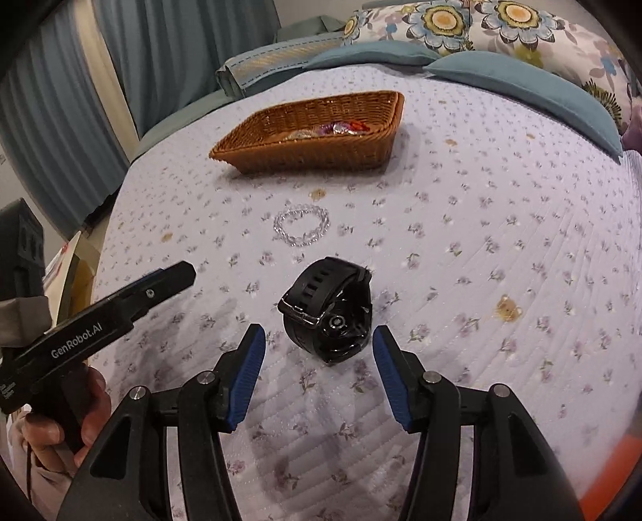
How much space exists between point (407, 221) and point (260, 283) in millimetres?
149

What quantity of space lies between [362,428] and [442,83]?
80.1 cm

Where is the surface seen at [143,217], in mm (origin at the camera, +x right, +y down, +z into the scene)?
(-329, -92, 367)

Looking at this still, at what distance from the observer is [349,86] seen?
0.62 m

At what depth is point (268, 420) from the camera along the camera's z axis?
0.14 metres

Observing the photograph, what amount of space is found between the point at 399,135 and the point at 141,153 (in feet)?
4.35

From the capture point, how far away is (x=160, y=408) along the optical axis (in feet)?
0.20

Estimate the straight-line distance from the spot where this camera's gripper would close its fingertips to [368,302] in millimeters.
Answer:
54

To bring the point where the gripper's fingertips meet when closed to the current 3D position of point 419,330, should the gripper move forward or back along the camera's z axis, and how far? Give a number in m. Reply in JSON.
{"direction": "forward", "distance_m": 0.026}

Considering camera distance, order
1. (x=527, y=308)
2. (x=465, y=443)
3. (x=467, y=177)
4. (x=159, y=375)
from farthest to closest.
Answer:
1. (x=467, y=177)
2. (x=159, y=375)
3. (x=527, y=308)
4. (x=465, y=443)

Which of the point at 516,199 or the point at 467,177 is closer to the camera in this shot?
the point at 516,199

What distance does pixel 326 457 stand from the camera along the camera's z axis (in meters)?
0.11

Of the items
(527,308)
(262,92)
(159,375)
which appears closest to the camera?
(527,308)

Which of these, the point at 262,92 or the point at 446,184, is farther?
the point at 262,92

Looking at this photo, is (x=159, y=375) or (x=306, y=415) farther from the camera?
(x=159, y=375)

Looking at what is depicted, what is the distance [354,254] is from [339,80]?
75.5cm

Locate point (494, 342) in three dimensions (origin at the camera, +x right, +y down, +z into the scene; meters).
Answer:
(0.119, 0.051, 0.131)

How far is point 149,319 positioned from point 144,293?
12.7 cm

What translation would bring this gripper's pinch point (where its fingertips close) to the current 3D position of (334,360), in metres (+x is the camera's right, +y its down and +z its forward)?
(0.008, 0.023, 0.019)

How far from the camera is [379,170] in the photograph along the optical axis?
0.29 metres

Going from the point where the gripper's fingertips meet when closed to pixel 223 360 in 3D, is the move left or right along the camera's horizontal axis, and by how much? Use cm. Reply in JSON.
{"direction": "left", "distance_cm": 4.0}

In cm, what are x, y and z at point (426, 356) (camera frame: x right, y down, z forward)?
(6.9, 5.8, 14.1)

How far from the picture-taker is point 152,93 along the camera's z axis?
134.7cm

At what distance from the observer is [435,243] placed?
7.78 inches

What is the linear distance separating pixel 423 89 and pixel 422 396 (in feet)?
2.35

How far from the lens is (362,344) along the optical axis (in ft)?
0.50

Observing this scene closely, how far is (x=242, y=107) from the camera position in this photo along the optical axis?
0.74m
